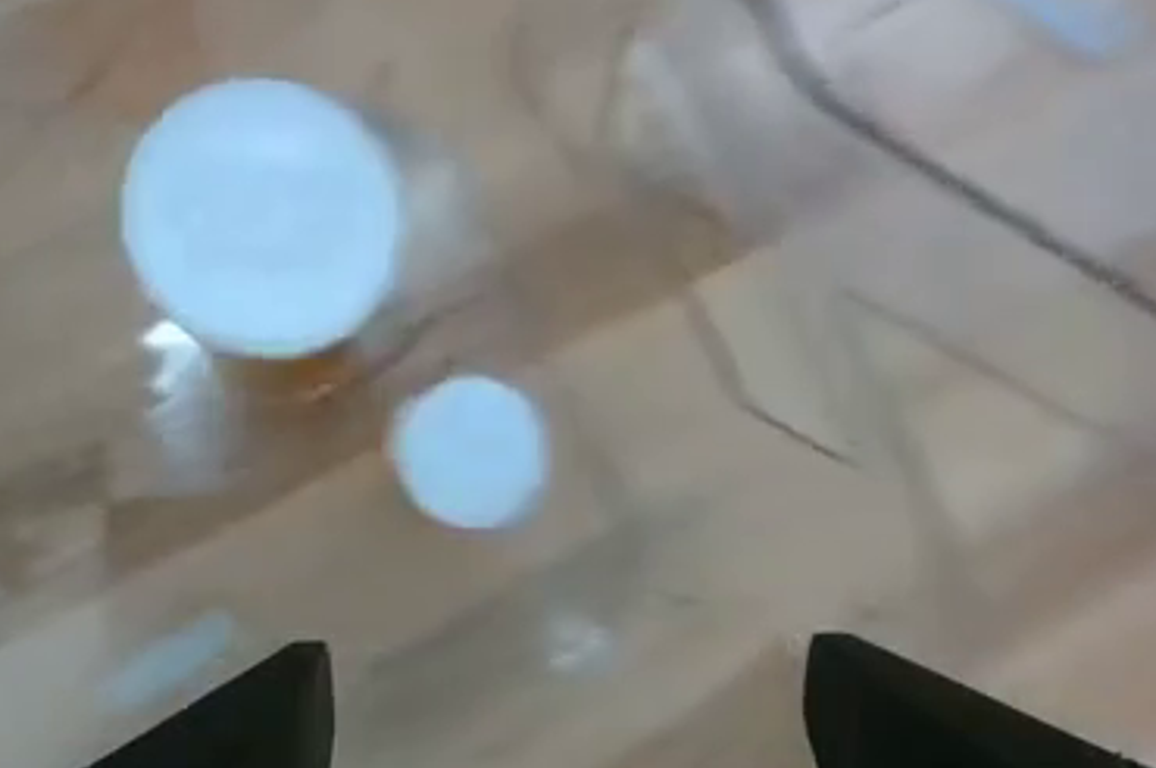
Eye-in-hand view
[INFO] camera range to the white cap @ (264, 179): 16cm
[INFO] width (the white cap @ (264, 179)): 4cm
